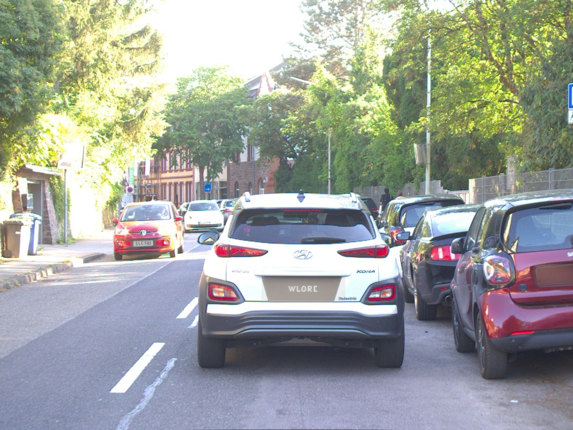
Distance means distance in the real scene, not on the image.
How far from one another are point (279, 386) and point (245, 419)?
152 cm

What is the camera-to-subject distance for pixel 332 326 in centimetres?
991

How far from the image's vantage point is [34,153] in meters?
31.6

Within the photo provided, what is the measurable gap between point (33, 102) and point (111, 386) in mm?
16557

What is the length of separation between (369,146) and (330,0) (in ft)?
52.5

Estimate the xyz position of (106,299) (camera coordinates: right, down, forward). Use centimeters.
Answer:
(-276, 128, 1885)

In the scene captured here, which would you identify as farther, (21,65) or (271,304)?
(21,65)

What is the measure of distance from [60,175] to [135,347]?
90.6ft

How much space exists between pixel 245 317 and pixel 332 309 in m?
0.71

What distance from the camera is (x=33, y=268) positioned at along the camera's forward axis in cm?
2552

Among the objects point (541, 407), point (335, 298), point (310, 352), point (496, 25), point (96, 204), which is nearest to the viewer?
point (541, 407)

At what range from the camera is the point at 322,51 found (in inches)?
3135

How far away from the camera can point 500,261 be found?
10.3 meters

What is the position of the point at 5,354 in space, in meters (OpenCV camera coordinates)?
(-2.76, 1.36, 12.09)

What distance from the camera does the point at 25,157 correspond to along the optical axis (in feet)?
109

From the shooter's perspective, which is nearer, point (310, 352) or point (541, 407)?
point (541, 407)

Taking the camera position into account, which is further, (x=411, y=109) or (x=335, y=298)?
(x=411, y=109)

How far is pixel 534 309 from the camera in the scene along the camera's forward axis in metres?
10.1

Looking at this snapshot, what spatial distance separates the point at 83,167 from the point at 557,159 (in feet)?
64.9

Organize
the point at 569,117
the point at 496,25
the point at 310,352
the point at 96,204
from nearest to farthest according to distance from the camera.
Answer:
the point at 310,352 → the point at 569,117 → the point at 496,25 → the point at 96,204

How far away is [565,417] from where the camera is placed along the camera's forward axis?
28.1 ft

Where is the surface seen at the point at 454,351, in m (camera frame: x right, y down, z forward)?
(1.70, 1.37, 12.44)

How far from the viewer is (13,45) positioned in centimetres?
2576
